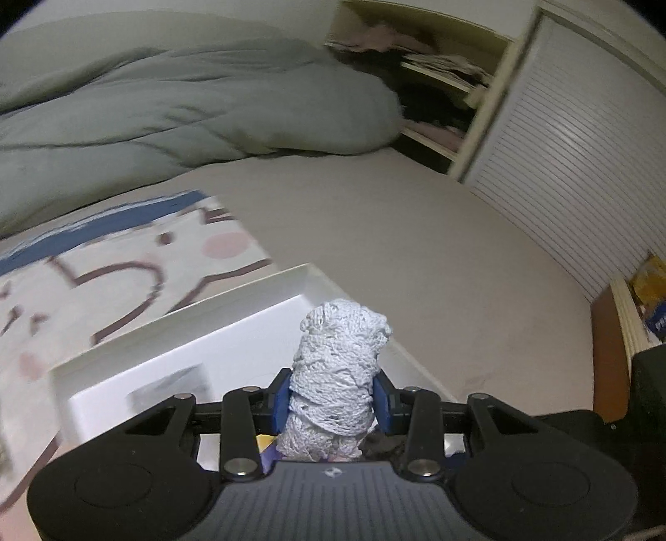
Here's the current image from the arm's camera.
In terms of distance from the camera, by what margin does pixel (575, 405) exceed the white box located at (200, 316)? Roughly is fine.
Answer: Approximately 11 cm
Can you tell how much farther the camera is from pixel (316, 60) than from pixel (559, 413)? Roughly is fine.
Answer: Approximately 74 cm
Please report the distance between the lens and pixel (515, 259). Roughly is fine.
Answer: Approximately 73 cm
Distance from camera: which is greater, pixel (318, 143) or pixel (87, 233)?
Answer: Pixel (318, 143)
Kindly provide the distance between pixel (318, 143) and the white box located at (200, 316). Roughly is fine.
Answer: Approximately 67 cm
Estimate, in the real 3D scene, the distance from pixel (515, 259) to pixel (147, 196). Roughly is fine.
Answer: Approximately 87 cm
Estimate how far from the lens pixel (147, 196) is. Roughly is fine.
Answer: Approximately 47 cm
